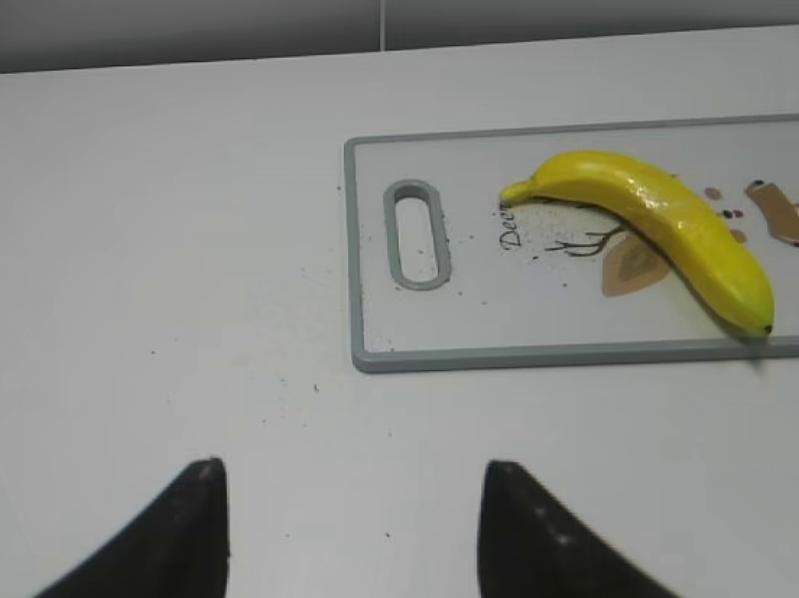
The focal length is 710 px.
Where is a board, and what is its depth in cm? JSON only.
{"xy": [452, 311], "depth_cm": 43.6}
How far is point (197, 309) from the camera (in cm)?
45.5
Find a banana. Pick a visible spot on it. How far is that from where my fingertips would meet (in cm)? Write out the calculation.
Where the fingertips would meet: pixel (353, 517), depth ≈ 12.0 cm
Banana: pixel (668, 223), depth ≈ 44.2 cm
Forward = object depth − fingertip depth = 44.2 − 12.0 = 32.2 cm
Right of the fingertips ≈ 20.0 cm
Down from the fingertips ≈ -9.6 cm
Distance = √(forward² + right² + down²) = √(32.2² + 20.0² + (-9.6)²) = 39.1 cm
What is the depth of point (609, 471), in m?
0.37
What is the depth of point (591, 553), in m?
0.09
